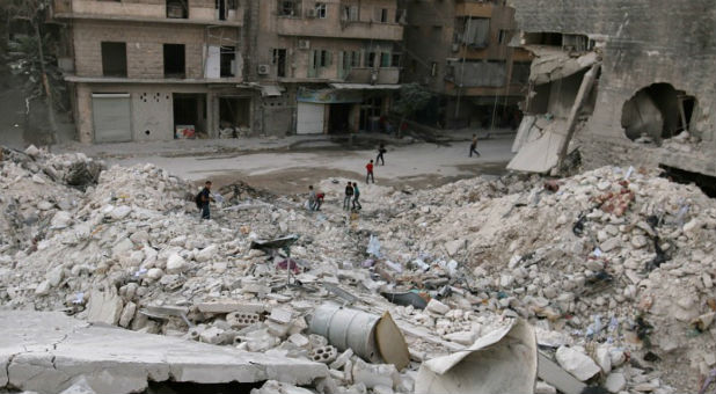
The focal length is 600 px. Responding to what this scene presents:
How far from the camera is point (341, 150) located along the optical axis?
29.9 metres

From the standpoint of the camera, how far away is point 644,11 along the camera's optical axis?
17.5m

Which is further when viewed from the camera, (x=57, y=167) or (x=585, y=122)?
(x=585, y=122)

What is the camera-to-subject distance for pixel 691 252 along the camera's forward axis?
11.8 meters

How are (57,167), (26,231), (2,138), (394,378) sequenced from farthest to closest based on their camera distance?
(2,138) → (57,167) → (26,231) → (394,378)

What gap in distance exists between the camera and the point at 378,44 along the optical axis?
110 feet

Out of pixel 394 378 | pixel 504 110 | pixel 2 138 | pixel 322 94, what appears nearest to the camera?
pixel 394 378

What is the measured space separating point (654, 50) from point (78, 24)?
2207 centimetres

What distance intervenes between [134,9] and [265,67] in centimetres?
676

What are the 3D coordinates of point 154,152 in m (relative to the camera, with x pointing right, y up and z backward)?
(-9.02, 1.98, -26.53)

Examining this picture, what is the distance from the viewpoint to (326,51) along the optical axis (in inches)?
1255

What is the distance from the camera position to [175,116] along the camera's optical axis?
32.0m

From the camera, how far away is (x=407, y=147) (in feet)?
103

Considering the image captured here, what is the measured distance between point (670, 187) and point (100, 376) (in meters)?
12.4

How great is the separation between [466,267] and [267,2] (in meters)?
20.7

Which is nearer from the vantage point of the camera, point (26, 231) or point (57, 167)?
point (26, 231)

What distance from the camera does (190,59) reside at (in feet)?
93.4

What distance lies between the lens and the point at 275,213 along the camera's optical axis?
1655 centimetres

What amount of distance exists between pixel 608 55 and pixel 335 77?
16.6m

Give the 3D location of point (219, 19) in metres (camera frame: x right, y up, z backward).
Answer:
(-6.61, 8.49, -28.56)

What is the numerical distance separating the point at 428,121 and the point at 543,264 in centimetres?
2547

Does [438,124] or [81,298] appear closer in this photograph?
[81,298]

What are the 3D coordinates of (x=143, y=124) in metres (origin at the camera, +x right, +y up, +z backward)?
(-10.12, 3.41, -28.17)
